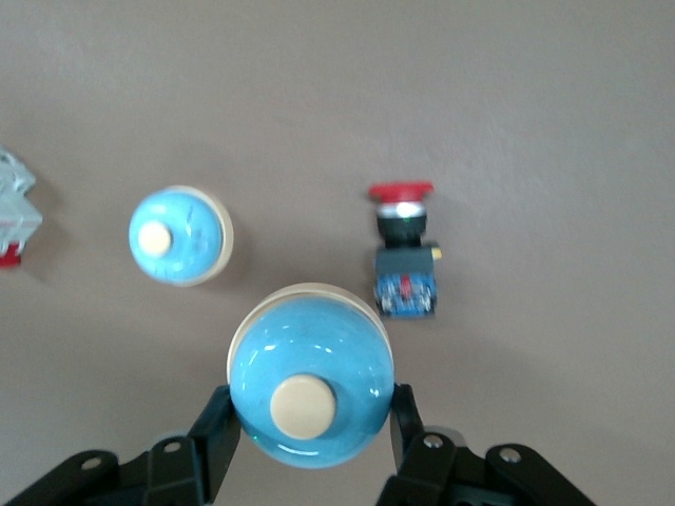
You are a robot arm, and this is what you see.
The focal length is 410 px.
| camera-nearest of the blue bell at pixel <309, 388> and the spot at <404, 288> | the blue bell at pixel <309, 388> |
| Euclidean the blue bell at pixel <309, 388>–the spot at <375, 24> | 22.2 centimeters |
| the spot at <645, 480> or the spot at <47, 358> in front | the spot at <645, 480> |
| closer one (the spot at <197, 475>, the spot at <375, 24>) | the spot at <197, 475> |
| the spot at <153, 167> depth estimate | 27.7 centimeters |
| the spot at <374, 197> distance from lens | 25.7 centimeters |
